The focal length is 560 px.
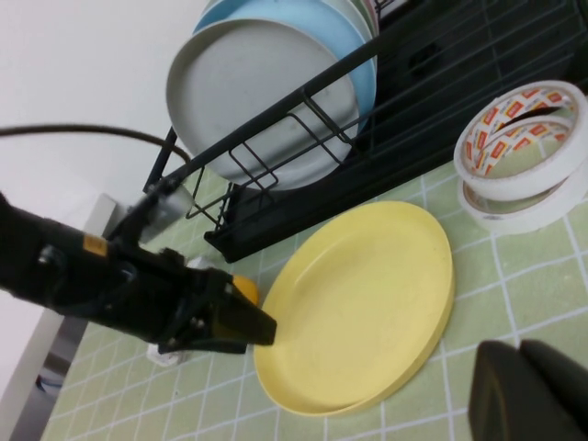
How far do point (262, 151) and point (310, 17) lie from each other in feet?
0.448

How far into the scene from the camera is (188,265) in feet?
2.071

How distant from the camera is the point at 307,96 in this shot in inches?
17.70

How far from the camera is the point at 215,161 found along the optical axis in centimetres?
56.8

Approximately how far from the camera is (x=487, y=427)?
0.349ft

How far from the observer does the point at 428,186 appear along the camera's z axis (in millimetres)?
476

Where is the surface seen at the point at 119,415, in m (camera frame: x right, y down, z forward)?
(-0.181, 0.194, 0.594)

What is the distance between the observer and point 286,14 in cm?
46.9

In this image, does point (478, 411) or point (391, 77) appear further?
point (391, 77)

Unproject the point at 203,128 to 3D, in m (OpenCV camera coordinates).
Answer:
(-0.088, -0.104, 0.557)

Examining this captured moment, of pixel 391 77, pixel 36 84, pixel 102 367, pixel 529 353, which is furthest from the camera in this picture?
pixel 36 84

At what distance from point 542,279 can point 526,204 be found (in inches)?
2.14

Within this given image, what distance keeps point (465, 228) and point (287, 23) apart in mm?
217

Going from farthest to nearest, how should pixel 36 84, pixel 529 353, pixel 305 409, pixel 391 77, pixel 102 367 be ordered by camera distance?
1. pixel 36 84
2. pixel 102 367
3. pixel 391 77
4. pixel 305 409
5. pixel 529 353

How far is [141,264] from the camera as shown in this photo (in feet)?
1.338

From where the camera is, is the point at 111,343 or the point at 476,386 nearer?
the point at 476,386

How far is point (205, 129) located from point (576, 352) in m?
0.384

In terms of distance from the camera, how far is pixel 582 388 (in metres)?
0.093

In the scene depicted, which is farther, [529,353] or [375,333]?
[375,333]

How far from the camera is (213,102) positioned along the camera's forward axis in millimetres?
533

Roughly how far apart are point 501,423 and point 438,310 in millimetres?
304

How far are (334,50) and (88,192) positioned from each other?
0.637 metres

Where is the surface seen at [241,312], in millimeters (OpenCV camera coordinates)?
(-41, 65, 451)
